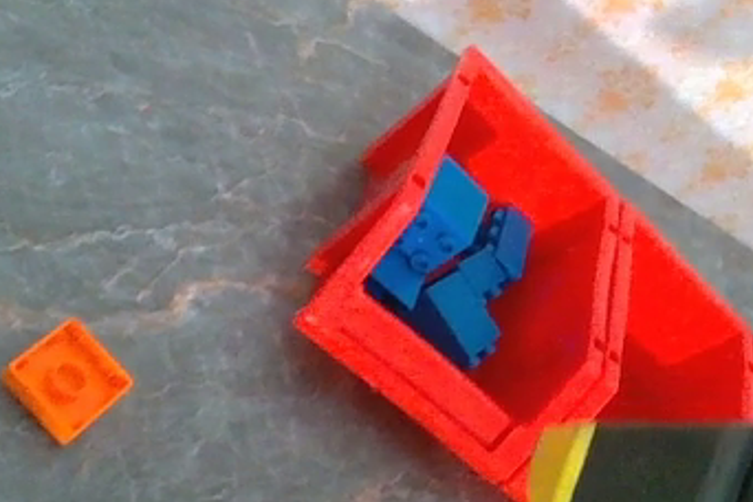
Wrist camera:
Want the orange square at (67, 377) farther from the image centre? Push it from which side, left or right? -> Right
Starting from the middle of the photo, should the arm slide right or left to avoid the orange square? -> Right
